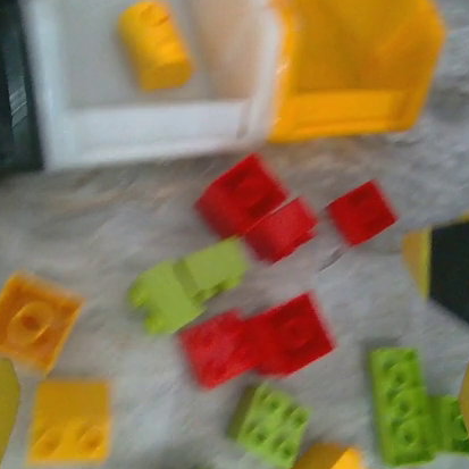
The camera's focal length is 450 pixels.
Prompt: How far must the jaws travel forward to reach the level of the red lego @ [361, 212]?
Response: 188 millimeters

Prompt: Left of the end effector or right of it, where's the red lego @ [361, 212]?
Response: right

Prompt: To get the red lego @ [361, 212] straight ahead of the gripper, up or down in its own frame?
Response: down

